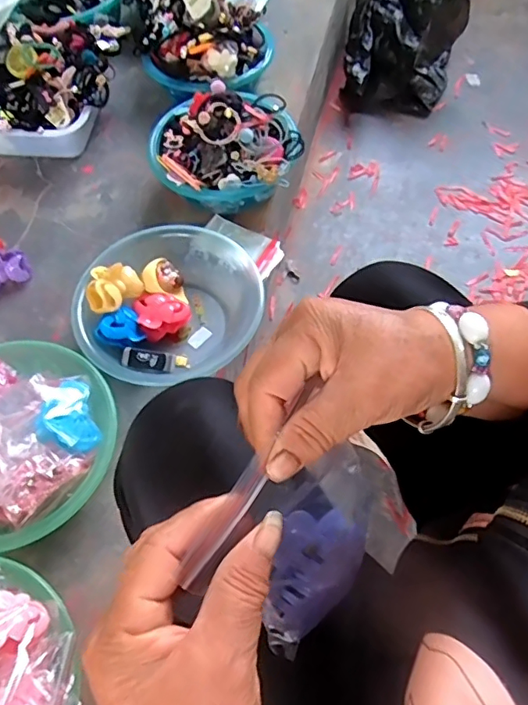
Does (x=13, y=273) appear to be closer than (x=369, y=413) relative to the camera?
No

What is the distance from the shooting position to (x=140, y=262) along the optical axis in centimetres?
76.6

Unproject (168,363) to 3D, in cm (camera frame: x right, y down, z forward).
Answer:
(-12.6, 1.5, 68.9)

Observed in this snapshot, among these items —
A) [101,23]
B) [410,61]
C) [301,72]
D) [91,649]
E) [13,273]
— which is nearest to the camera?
[91,649]

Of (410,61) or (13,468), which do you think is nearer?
(13,468)

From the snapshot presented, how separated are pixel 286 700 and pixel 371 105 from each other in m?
1.249

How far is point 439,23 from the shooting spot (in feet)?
3.855

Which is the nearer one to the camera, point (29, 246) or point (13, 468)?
point (13, 468)

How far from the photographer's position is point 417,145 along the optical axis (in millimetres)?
1196

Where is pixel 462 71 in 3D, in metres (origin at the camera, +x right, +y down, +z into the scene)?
(0.503, -0.711, 1.326)

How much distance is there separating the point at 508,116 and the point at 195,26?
2.479 ft

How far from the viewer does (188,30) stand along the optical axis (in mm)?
894

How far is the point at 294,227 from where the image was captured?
1056 millimetres

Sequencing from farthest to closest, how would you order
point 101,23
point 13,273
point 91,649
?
point 101,23, point 13,273, point 91,649

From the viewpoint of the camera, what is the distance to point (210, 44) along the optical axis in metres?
0.872

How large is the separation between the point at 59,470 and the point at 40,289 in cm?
33.8

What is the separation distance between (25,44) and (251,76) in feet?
1.209

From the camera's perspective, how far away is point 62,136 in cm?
85.3

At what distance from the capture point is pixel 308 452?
0.233m

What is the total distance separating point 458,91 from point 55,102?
0.963m

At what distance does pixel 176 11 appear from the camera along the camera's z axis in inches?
35.38

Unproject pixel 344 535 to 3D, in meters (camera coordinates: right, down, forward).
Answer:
(0.049, 0.112, 0.319)

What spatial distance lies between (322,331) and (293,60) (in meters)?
1.031
